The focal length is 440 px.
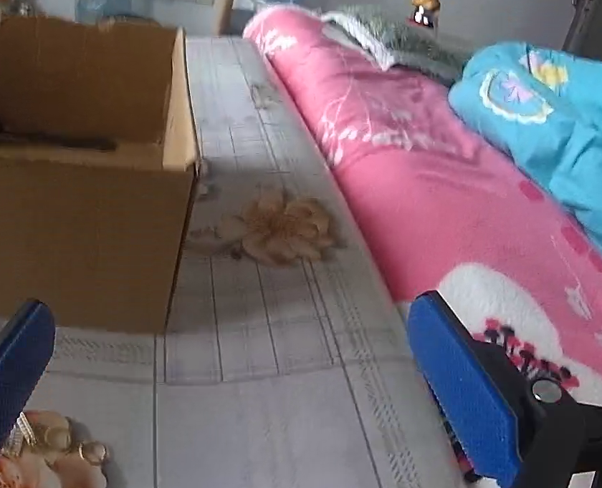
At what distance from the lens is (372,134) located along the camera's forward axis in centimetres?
46.2

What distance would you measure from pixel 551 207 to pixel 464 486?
39.6 cm

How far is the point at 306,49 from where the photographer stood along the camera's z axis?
64.7cm

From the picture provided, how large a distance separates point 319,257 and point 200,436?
0.485 ft

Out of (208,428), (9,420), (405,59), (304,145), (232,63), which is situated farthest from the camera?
(405,59)

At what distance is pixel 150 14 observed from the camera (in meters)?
1.824

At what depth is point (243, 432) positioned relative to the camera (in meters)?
0.202

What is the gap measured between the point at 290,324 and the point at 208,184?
0.156 metres

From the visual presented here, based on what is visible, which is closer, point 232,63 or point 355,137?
point 355,137

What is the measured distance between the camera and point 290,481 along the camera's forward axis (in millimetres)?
185

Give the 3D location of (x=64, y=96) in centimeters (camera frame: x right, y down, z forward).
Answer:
(-20.2, -12.4, 32.4)

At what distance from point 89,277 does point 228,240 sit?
0.415 feet

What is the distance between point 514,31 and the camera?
2.285 meters

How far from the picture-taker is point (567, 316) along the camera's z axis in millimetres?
313

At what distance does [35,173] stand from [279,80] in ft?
1.627

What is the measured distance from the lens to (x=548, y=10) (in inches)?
87.08

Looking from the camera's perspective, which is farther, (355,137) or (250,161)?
(355,137)

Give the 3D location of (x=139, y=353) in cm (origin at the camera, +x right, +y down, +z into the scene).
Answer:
(-8.5, 6.2, 22.3)

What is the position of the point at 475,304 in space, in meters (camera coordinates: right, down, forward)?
(0.122, 0.044, 0.289)

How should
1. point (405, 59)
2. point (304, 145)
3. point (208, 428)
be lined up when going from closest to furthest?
point (208, 428) → point (304, 145) → point (405, 59)

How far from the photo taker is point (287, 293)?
0.904 ft

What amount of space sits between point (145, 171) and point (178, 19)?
2.084 metres

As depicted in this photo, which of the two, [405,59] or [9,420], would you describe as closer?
[9,420]
